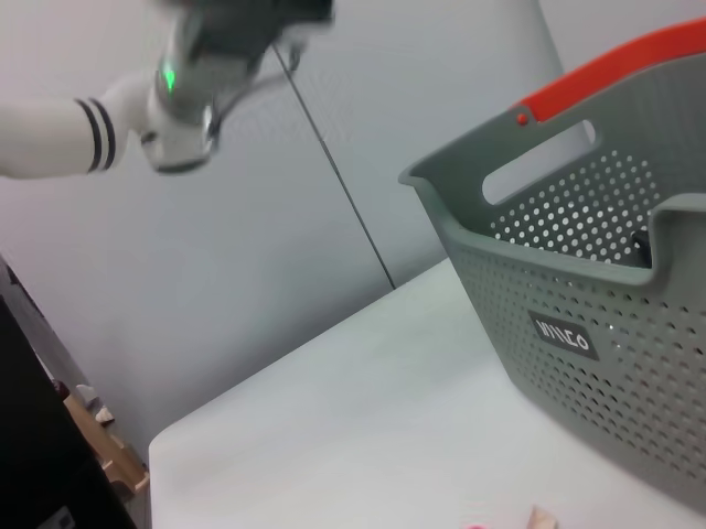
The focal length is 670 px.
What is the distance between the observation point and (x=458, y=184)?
1.710ft

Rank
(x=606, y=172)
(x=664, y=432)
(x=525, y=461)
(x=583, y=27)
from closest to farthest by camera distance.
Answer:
1. (x=664, y=432)
2. (x=525, y=461)
3. (x=606, y=172)
4. (x=583, y=27)

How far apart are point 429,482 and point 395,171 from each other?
1.661 ft

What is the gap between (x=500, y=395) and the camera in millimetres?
534

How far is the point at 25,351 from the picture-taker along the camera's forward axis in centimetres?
74.1

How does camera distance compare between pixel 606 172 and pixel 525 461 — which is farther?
pixel 606 172

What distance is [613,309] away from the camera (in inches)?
11.87

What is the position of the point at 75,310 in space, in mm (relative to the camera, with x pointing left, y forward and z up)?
(343, 814, -51)

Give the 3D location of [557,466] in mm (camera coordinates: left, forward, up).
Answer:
(-126, 430, -127)

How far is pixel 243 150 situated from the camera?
83.3 centimetres

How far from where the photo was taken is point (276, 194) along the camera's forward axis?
85.7 cm

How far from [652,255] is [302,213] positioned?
0.65 m

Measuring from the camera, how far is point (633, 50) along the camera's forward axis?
53.1cm

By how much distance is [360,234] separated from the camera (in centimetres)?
90.1

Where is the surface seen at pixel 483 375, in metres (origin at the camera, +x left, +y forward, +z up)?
(-0.106, 0.571, -0.092)

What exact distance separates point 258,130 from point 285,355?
298 mm

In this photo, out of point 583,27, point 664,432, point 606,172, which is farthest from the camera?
point 583,27

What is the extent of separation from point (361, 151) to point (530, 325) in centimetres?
52.3

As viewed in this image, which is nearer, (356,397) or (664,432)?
(664,432)

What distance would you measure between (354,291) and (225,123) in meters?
0.28

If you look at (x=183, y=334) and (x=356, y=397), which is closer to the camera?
(x=356, y=397)

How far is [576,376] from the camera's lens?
0.38 meters

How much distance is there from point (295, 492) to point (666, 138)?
16.44 inches
